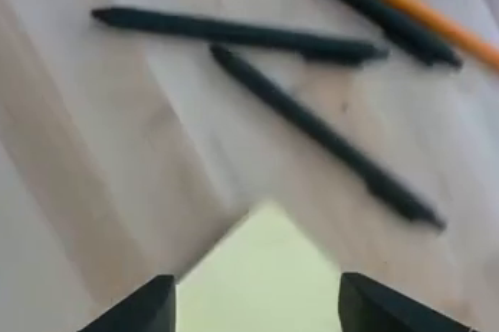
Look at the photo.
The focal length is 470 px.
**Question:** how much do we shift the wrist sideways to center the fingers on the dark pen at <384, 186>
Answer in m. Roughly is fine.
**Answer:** 0.07 metres right.

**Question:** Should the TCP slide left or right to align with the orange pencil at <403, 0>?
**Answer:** Right.

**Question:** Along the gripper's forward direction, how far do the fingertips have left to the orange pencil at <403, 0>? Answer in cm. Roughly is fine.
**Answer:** Around 17 centimetres.

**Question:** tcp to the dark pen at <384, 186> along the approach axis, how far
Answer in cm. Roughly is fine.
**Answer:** Around 12 centimetres.

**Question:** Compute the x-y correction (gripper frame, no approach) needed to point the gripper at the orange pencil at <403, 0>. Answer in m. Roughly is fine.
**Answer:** 0.08 metres right, 0.08 metres up.

